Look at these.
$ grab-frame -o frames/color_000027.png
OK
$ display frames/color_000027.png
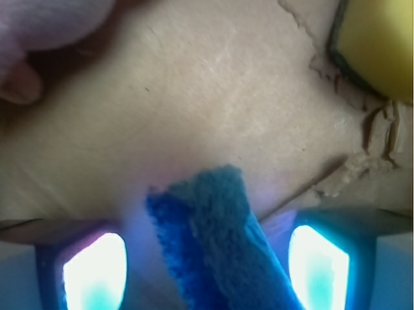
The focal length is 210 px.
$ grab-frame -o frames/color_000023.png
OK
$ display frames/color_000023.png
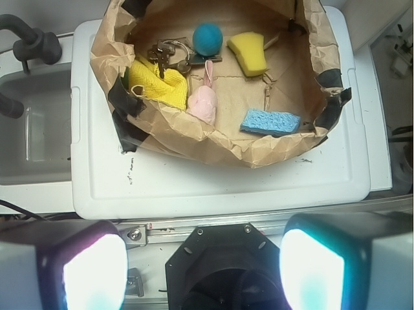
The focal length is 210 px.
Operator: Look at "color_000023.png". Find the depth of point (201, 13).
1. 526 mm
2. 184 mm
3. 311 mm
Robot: 3
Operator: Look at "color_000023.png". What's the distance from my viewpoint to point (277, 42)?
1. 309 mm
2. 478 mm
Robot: 1
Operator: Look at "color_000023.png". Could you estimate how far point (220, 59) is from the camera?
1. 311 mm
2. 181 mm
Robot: 1
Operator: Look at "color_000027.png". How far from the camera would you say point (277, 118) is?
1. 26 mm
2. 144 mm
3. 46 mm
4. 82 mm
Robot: 4
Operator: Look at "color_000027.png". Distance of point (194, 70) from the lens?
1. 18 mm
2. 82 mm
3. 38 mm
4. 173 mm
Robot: 2
